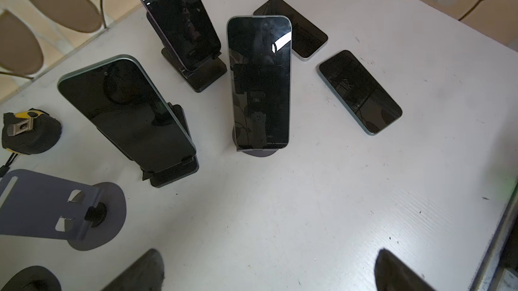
Operator: does the phone near (373, 108) fall within 17in of gripper tips
Reply YES or NO.
Robot: YES
Operator: Find the depth of the grey stand near (30, 202). Measure in inches. Digits only.
Robot: 8.7
Operator: The grey stand near (30, 202) sideways from the fingers: how far? Measure in inches. Digits only. Count right as positive.
Robot: -9.6
